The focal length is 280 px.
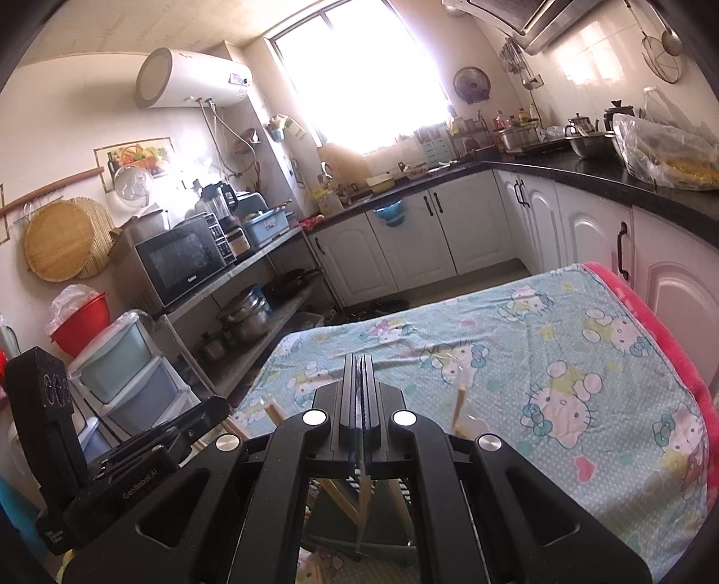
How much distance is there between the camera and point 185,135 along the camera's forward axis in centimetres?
136.7

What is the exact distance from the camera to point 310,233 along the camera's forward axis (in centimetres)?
178.4

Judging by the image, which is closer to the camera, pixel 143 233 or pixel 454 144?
pixel 143 233

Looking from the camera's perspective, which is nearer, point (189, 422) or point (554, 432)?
point (189, 422)

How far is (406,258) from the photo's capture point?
1717 millimetres

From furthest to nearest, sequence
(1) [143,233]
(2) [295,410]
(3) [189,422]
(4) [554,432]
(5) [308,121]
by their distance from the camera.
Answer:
(5) [308,121]
(1) [143,233]
(2) [295,410]
(4) [554,432]
(3) [189,422]

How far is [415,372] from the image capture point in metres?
0.419

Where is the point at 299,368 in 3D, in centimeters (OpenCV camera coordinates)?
(-12.5, 15.9, 57.8)

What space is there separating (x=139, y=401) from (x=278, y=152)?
6.298 ft

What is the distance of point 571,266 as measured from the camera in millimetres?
451

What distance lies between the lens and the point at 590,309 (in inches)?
13.04

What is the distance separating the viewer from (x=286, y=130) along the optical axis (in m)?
1.954

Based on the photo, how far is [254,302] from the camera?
1217 mm

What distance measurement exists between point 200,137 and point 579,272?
218.0 cm

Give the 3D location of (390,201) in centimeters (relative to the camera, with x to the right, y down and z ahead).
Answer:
(19.6, -56.1, 156.5)

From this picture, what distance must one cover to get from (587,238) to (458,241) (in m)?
1.068

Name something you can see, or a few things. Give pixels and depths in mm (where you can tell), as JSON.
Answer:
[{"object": "thin chopstick", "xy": [366, 492], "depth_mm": 157}, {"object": "holder", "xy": [391, 489]}]

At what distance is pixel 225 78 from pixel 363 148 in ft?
4.022
